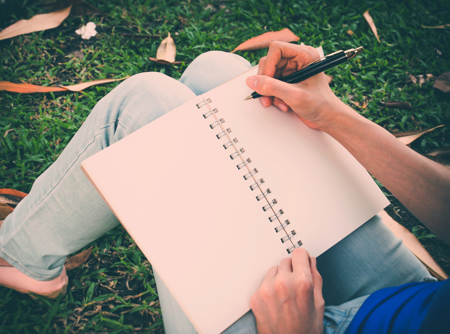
> What depth would a depth sensor at the camera report for the metal spiral binding near column 249, row 173?
A: 29 centimetres
B: 17 centimetres
A: 29 centimetres
> Say whether the dry fallen leaf near column 91, row 83 sits closer to the lens than the pen clip near column 324, row 57 does.
A: No
B: Yes
A: No
> How far from the camera would you say the black pen near column 317, row 67 is?
A: 30 centimetres
B: 15 centimetres
A: 30 centimetres
> How far is the black pen near column 317, row 67 to the metal spiral binding near column 249, row 173?
A: 13 centimetres
B: 7 centimetres
A: 13 centimetres
> Can you see whether point column 331, row 15 or point column 403, row 277 is farther from the camera?
A: point column 403, row 277
B: point column 331, row 15
B: point column 331, row 15
